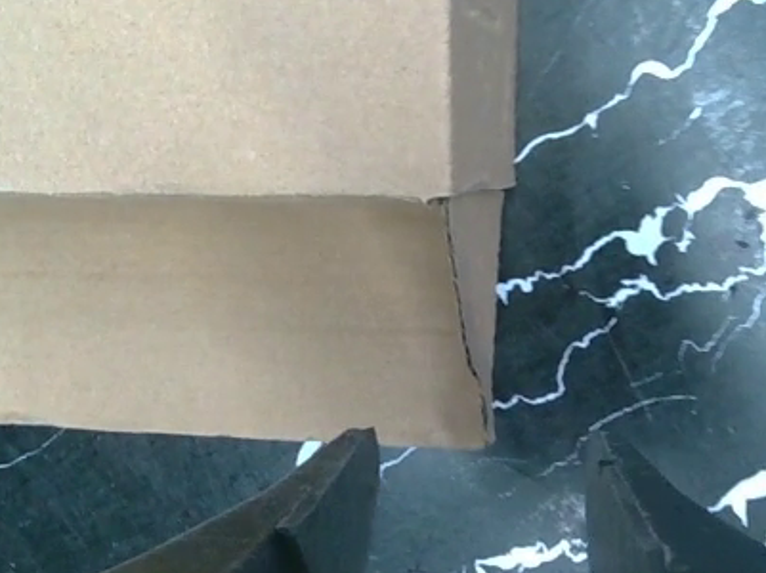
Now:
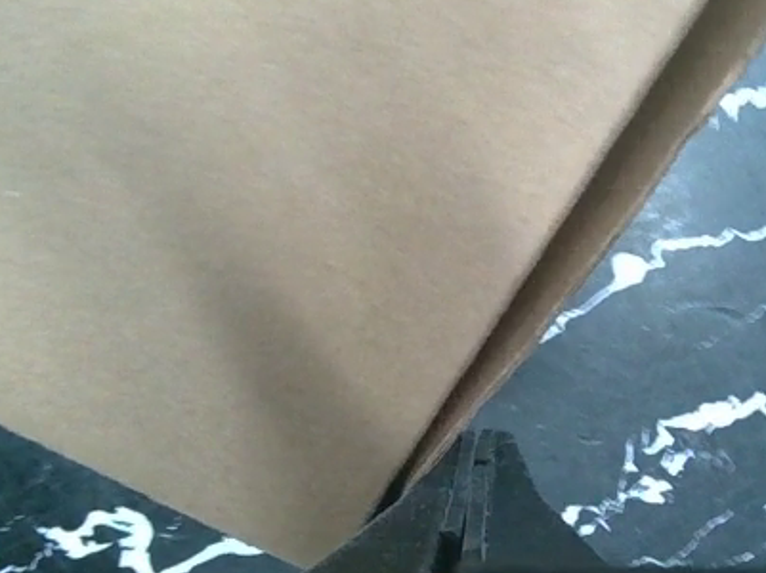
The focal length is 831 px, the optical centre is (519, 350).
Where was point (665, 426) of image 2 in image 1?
[482, 565]
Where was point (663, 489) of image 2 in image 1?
out of view
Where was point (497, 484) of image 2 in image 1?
on the gripper
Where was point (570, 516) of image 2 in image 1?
out of view
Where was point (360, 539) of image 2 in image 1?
on the gripper
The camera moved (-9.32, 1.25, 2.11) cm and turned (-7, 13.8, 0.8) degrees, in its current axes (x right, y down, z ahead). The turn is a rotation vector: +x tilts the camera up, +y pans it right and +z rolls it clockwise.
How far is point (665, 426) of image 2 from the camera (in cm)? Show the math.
In image 1: (482, 565)
Lens distortion: small
Without the rotation = (482, 565) rotated by (7, -13.8, -0.8) degrees = (281, 467)
Shift in x = 281 − 665 = -384 px
Pixels from centre = 281 − 519 = -238 px
Depth = (focal length × move right − pixels from centre × move ahead) / shift = (831 × (-9.32) − (-238) × 2.11) / (-384) = (-7744.92 − (-502.18)) / (-384) = -7242.74 / (-384) = 18.9 cm
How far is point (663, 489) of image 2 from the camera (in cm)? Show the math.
In image 1: out of view, so can't triangulate
Estimated depth ≈ 19.4 cm
